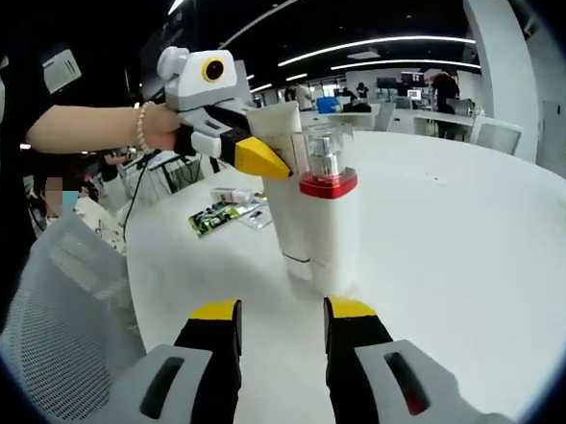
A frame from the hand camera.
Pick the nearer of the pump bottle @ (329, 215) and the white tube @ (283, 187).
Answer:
The pump bottle.
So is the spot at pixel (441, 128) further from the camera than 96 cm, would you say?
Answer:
Yes.
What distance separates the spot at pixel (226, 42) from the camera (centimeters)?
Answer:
Approx. 291.5 cm.
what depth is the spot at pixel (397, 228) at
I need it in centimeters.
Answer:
Approx. 27.2 cm.
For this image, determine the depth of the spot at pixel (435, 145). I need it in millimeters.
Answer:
Approx. 624 mm.
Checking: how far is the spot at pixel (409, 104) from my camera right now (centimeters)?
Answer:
Approx. 280.0 cm.
